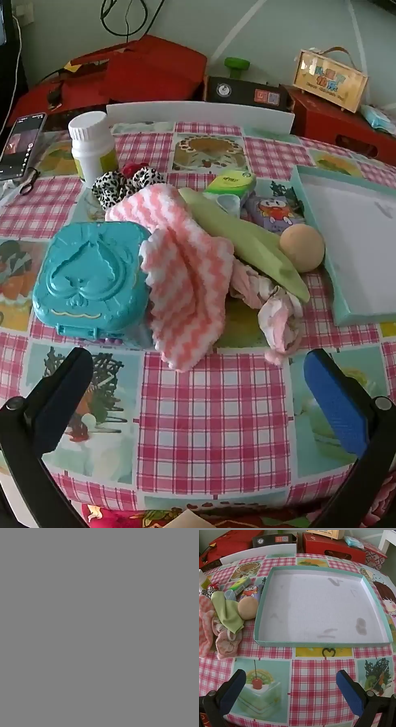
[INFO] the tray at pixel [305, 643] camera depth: 7.1 inches.
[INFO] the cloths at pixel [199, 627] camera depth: 6.7 inches.
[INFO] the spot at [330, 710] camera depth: 5.6 inches.
